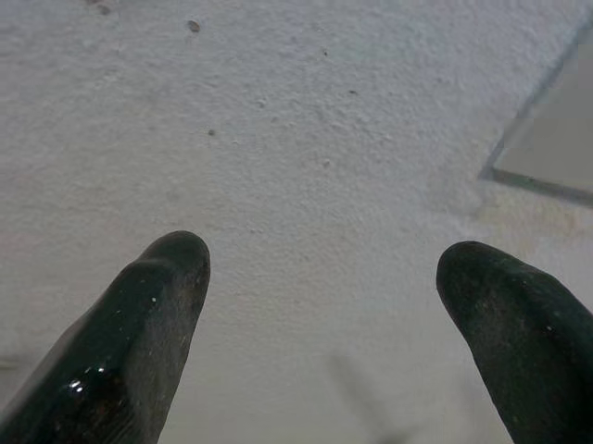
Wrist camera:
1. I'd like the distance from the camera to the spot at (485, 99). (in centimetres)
13.9 centimetres
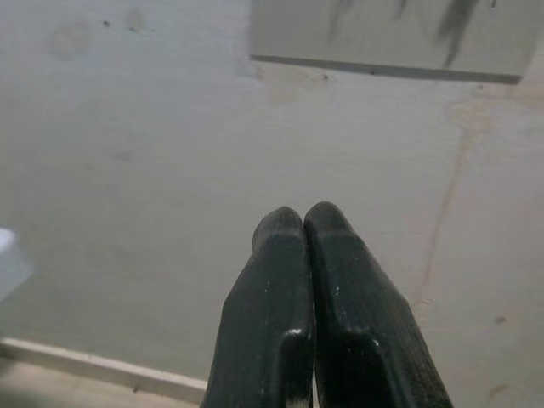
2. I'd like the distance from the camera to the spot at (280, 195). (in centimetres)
52.3 centimetres
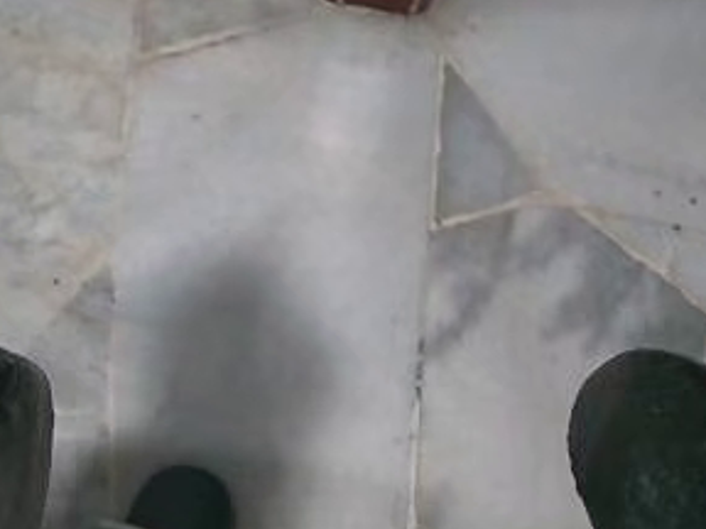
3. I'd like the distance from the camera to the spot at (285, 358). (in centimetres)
65.3 centimetres
